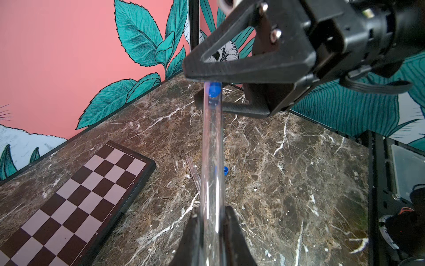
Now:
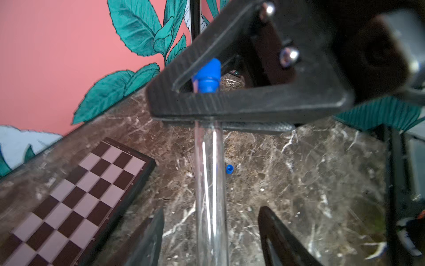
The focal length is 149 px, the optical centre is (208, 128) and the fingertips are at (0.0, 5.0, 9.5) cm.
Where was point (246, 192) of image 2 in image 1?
[239, 192]
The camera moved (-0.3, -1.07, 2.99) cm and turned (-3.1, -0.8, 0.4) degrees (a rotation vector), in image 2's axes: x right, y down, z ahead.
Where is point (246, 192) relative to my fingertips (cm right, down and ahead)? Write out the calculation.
Match in image 1: (239, 192)
Lens distortion: small
Corrected for the turn = (239, 192) rotated by (3.1, 0.8, -0.4) degrees = (241, 183)
Shift in y = 183 − 192 = -9 px, too small to triangulate
Estimated depth ≈ 33.1 cm
Right of the camera ≈ 8.3 cm
Down from the camera ≈ 13.3 cm
From the fingertips = (right, down, depth) − fingertips = (8.3, 13.3, 33.1) − (0.0, 5.0, 9.5) = (8.3, 8.3, 23.6) cm
Would the fingertips close on that exact spot? no
